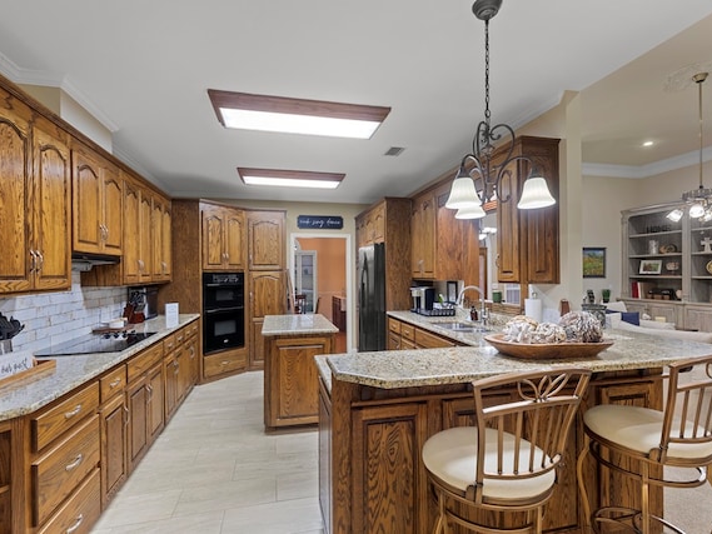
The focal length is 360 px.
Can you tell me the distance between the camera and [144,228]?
3761mm

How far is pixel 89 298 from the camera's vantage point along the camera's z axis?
3283mm

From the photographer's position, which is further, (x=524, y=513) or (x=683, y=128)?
(x=683, y=128)

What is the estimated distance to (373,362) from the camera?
5.62 ft

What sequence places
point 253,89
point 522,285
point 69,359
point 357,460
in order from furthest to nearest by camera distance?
1. point 522,285
2. point 253,89
3. point 69,359
4. point 357,460

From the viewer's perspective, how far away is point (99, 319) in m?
3.48

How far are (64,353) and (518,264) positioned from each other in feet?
10.5

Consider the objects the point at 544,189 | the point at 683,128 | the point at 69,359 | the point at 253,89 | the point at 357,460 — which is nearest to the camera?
the point at 357,460

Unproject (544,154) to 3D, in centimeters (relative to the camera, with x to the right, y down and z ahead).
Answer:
(140, -83, 269)

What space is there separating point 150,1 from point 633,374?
9.95 ft

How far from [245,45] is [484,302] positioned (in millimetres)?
3090

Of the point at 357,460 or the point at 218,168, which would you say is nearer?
the point at 357,460

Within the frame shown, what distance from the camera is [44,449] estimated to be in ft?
5.26

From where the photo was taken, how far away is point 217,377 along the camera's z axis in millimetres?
4869

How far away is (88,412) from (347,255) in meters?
4.87

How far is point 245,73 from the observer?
2.40 m

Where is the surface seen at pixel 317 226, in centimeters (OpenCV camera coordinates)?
(-66, -69, 631)

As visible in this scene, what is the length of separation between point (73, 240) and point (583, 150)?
5429mm

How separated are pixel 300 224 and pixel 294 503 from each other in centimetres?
459

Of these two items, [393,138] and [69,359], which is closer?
[69,359]

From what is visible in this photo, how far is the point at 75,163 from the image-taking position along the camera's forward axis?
2.42m

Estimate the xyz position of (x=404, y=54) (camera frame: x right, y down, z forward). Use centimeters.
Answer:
(30, -128, 220)

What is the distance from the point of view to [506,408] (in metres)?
1.18
